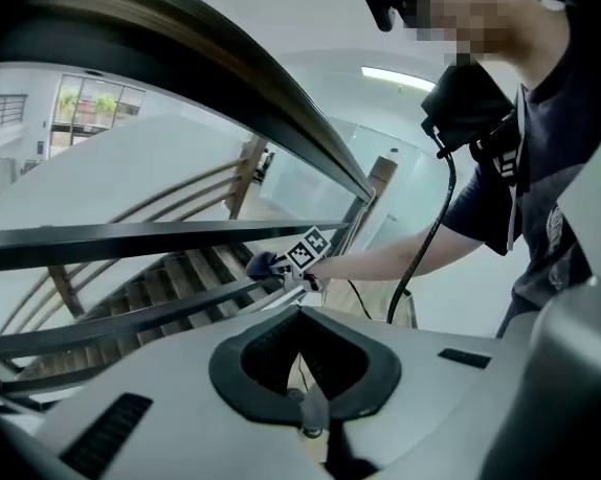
depth to the dark cloth located at <260, 267> (feet): 1.4
the spot at pixel <230, 180> depth (from camera) (feet): 5.3
depth reading for the spot at pixel <407, 165> (feet): 7.2
direct distance the dark cloth located at <260, 267>–the spot at pixel <407, 165> (feet): 9.6
depth to the spot at pixel <313, 162> (feet): 0.9
